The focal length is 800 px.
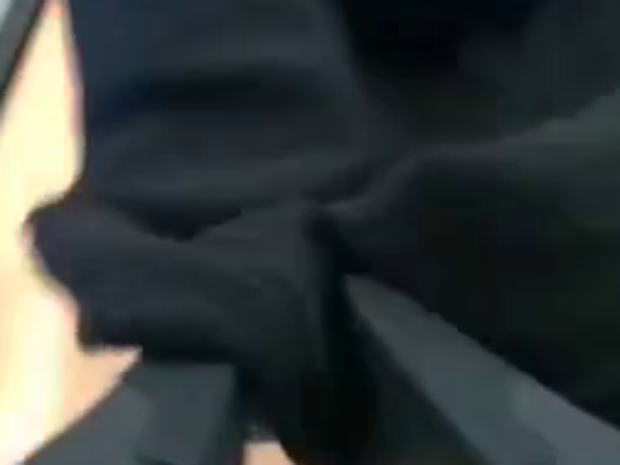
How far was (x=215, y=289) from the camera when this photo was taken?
0.090 meters

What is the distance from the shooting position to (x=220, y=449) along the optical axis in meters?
0.061

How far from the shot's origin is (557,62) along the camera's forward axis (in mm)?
406

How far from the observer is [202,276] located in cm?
9.2

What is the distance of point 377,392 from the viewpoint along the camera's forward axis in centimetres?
8.8

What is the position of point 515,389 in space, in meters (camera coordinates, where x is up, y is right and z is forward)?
(-0.014, 0.018, 0.073)

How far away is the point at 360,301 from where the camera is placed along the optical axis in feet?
0.309

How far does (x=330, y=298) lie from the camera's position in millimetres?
102

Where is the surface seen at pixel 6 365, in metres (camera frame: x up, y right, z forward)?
(-0.055, -0.125, 0.320)

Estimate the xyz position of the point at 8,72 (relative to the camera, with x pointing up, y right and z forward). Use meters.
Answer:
(0.100, -0.189, 0.477)

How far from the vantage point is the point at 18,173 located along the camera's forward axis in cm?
40.6

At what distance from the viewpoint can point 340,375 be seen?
9.6 centimetres
